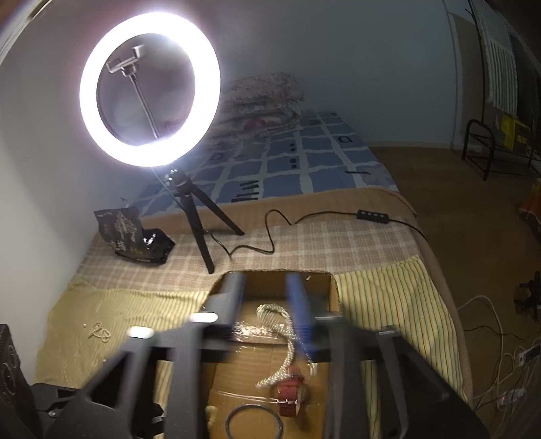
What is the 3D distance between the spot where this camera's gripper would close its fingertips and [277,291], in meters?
0.178

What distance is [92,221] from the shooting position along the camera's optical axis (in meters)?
0.570

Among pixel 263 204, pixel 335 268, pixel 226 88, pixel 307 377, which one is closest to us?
pixel 307 377

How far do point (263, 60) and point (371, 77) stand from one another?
0.755 meters

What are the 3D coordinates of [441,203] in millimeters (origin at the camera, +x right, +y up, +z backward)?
(933, 111, -813)

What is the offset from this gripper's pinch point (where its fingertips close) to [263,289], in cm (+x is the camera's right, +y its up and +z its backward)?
(-0.4, -5.9, -16.7)

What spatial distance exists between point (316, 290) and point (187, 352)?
24.3cm

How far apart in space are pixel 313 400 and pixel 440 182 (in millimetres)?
1345

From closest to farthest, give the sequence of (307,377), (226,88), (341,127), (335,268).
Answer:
(307,377), (335,268), (226,88), (341,127)

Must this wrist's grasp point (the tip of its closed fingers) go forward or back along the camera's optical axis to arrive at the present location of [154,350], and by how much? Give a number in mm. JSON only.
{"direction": "back", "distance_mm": 69}

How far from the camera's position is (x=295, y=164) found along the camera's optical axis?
26.92 inches

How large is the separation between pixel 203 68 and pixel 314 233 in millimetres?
339

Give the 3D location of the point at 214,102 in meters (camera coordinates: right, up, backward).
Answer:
(-0.068, 0.158, -0.232)

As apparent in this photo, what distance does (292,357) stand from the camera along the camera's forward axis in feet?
0.737

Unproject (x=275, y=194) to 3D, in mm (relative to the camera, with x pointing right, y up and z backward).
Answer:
(25, 82, -562)

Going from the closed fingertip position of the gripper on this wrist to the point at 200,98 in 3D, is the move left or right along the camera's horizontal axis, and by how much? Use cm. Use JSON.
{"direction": "left", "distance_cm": 8.8}

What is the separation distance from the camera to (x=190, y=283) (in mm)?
367

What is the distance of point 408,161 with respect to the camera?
3.827 ft

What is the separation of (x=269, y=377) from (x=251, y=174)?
60.7cm

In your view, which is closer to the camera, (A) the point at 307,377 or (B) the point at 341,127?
(A) the point at 307,377

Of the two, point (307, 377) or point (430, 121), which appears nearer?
point (307, 377)

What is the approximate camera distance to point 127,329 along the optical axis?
30.1cm

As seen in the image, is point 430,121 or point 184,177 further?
point 430,121

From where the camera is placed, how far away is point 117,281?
1.325 ft

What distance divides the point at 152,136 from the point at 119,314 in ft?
1.180

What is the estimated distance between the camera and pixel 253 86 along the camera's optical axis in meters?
0.807

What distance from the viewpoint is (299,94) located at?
83.0 cm
